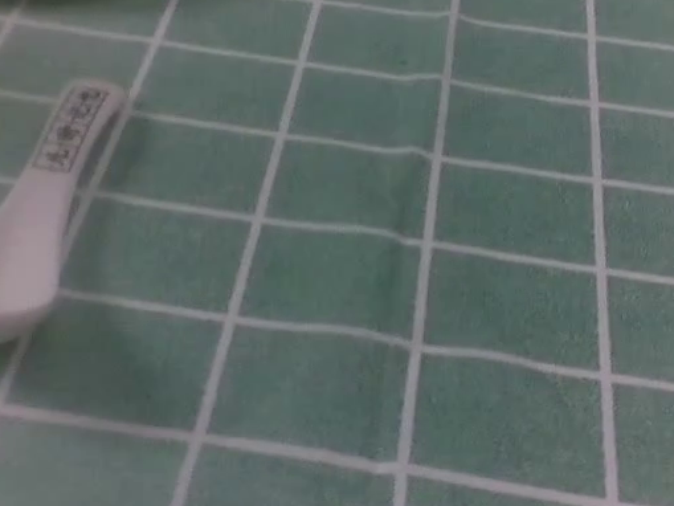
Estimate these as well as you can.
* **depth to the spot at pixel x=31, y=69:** 38.1 cm.
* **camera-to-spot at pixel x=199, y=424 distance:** 28.4 cm.
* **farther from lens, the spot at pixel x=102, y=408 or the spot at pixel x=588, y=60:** The spot at pixel x=588, y=60.
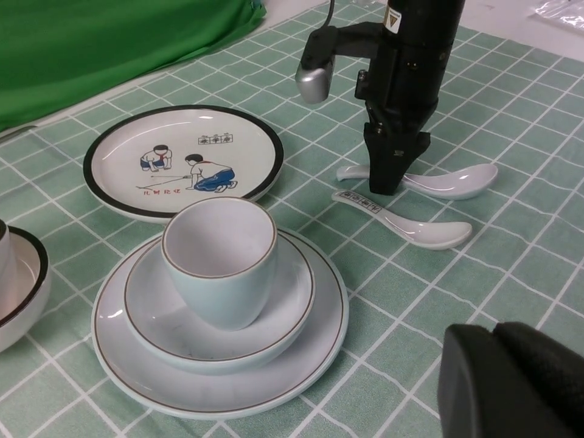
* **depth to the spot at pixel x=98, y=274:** 43.3 cm.
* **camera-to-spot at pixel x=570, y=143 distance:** 59.1 cm.
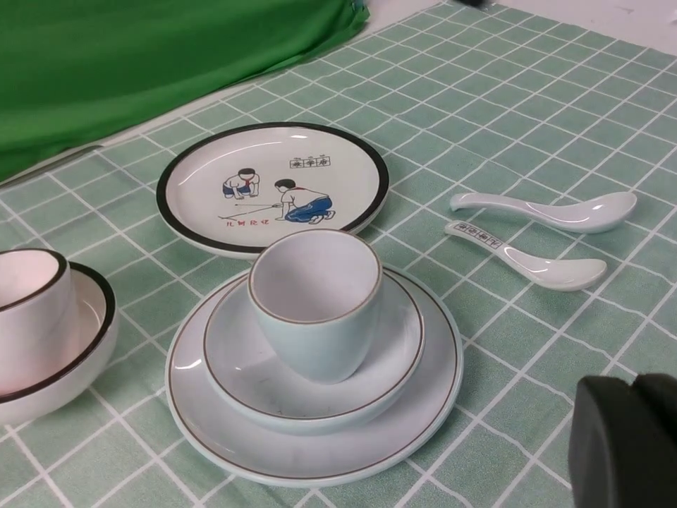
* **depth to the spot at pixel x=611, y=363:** 39.9 cm.
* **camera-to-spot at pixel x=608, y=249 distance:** 48.4 cm.
